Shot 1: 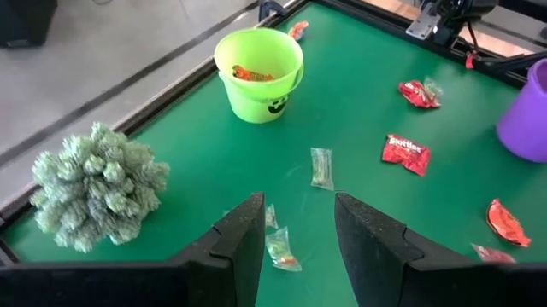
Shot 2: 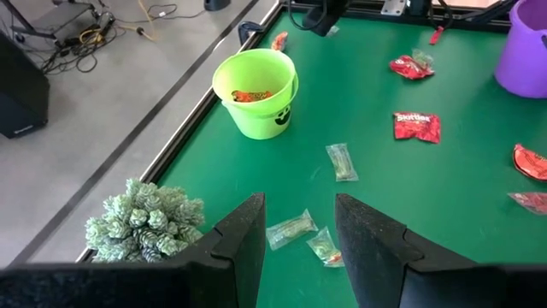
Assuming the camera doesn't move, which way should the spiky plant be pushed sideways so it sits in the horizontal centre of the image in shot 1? Right
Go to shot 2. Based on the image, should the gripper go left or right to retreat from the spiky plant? Right
